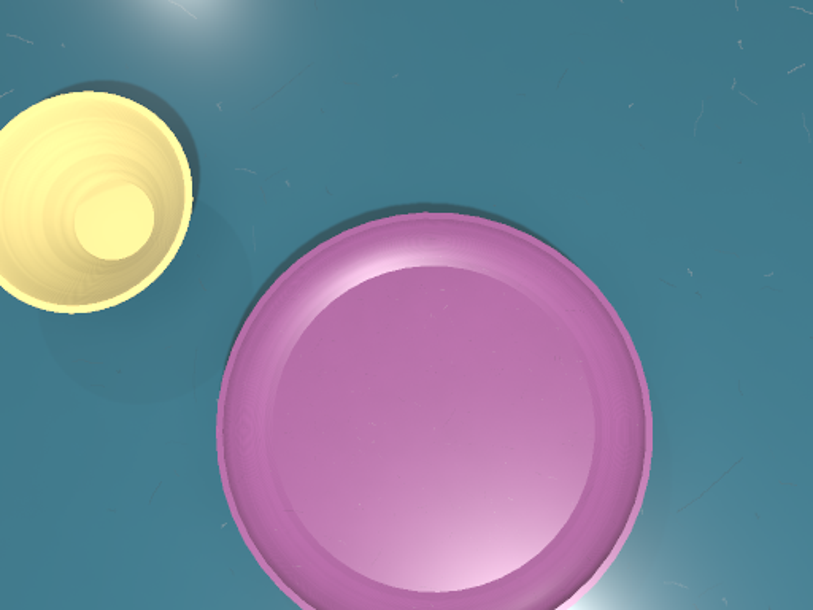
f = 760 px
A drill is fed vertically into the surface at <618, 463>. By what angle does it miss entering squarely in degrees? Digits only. 30
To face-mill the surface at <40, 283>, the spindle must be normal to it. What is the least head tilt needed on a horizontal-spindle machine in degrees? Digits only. 37
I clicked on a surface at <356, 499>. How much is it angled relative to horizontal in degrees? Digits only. 0
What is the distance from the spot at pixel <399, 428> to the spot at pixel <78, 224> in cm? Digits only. 22.5
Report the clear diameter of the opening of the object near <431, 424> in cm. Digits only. 22.9
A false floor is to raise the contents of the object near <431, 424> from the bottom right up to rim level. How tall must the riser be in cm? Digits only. 1.7
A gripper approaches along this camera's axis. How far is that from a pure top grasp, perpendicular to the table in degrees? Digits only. 8
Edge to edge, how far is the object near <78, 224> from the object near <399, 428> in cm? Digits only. 5.2
